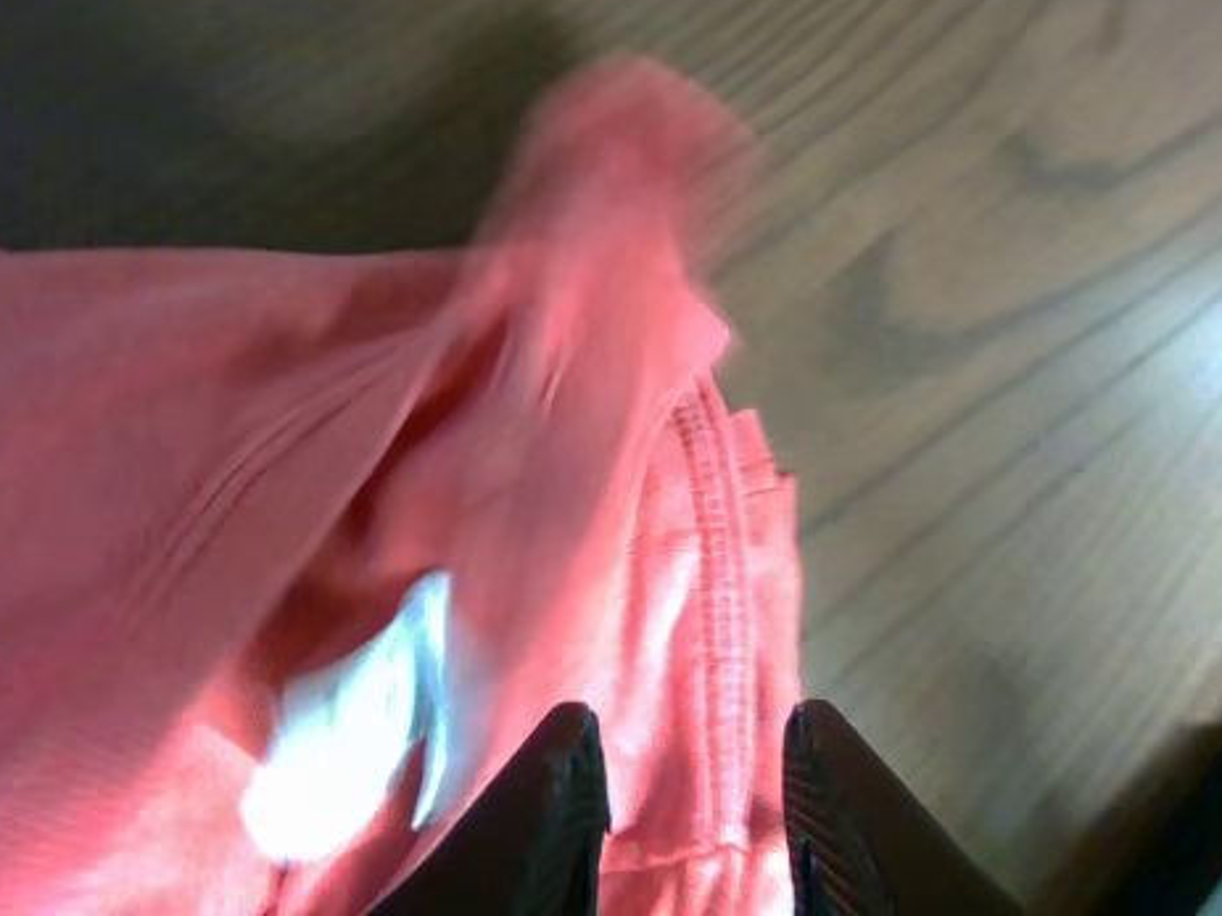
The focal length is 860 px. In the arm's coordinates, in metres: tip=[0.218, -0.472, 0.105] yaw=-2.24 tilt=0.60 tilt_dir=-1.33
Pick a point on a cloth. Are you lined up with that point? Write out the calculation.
Cloth: pixel (180, 442)
Spot straight below the gripper: (525, 610)
Offset right in the image ~ -0.065 m
Offset up in the image ~ 0.034 m
Image right, in the arm's axes = (cos(yaw), sin(yaw)) = (cos(-2.24), sin(-2.24)) = (-0.620, -0.784)
Image up, in the arm's axes = (-sin(yaw), cos(yaw)) = (0.784, -0.620)
Move = offset right * image right + offset up * image up = -0.065 * (-0.620, -0.784) + 0.034 * (0.784, -0.620) = (0.067, 0.030) m
Target = tip + move = (0.218, -0.472) + (0.067, 0.030) = (0.285, -0.442) m
Length of the move = sqrt(0.067**2 + 0.030**2) = 0.073 m
Lined up (within 0.02 m)? 0.073 >= 0.02, so no
